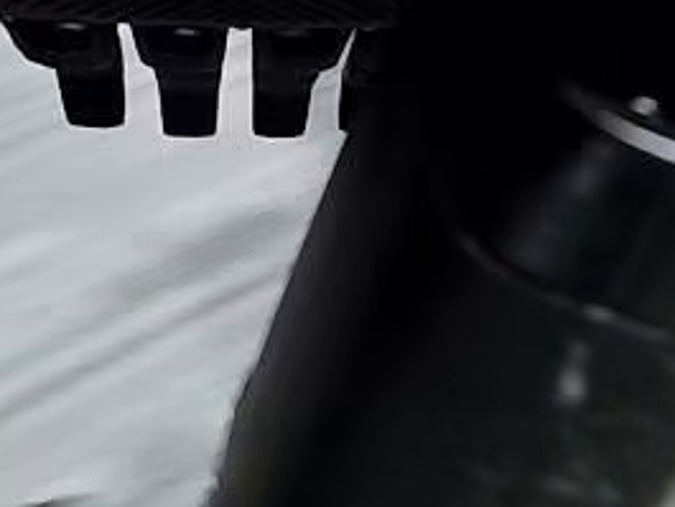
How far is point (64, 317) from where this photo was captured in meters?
0.623

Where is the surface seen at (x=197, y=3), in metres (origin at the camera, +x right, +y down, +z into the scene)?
(-0.015, -0.027, 0.081)

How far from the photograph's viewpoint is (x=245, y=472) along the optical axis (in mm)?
77

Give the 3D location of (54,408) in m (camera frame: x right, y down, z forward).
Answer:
(-0.226, 0.124, 0.602)

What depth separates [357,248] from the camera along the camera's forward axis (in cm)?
6.2

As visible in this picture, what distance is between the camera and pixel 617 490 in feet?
0.214

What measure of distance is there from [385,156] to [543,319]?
0.65 inches

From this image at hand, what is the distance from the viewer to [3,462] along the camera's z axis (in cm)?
58.0

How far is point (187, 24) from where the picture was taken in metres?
0.094

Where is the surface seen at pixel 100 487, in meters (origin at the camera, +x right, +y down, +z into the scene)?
(-0.186, 0.183, 0.597)

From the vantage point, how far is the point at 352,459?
0.067m

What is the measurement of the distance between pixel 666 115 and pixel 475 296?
0.017m

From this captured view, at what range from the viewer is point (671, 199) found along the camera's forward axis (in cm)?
5.2

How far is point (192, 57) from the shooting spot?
0.134m
